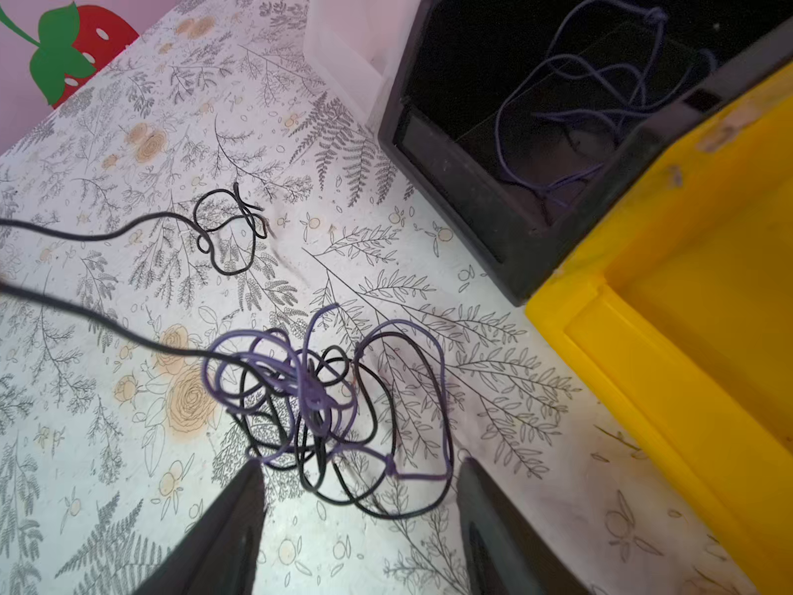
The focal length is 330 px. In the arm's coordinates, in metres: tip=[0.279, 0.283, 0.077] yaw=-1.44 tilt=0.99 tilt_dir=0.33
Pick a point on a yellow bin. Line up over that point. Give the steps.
Yellow bin: pixel (688, 308)
Where the gripper would land: (402, 484)
Offset right in the picture ≈ 0.124 m
Offset up in the picture ≈ 0.060 m
Picture right, in the arm's axes = (cos(yaw), sin(yaw)) = (cos(-1.44), sin(-1.44)) = (0.130, -0.991)
Picture up, in the arm's axes = (-sin(yaw), cos(yaw)) = (0.991, 0.130)
Move = offset right × picture right + offset up × picture up = 0.124 × (0.130, -0.991) + 0.060 × (0.991, 0.130) = (0.076, -0.115) m
Goal = tip + move = (0.279, 0.283) + (0.076, -0.115) = (0.355, 0.168) m
Length of the move = √(0.076² + (-0.115)²) = 0.138 m
Already lined up (within 0.02 m)? 0.138 ≥ 0.02, so no
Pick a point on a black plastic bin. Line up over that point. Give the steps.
Black plastic bin: pixel (476, 46)
Where the gripper would land: (402, 484)
Offset right in the picture ≈ 0.057 m
Offset up in the picture ≈ 0.184 m
Picture right, in the arm's axes = (cos(yaw), sin(yaw)) = (cos(-1.44), sin(-1.44)) = (0.130, -0.991)
Picture up, in the arm's axes = (-sin(yaw), cos(yaw)) = (0.991, 0.130)
Move = offset right × picture right + offset up × picture up = 0.057 × (0.130, -0.991) + 0.184 × (0.991, 0.130) = (0.190, -0.033) m
Goal = tip + move = (0.279, 0.283) + (0.190, -0.033) = (0.469, 0.250) m
Length of the move = √(0.190² + (-0.033)²) = 0.193 m
Already lined up (within 0.02 m)? 0.193 ≥ 0.02, so no
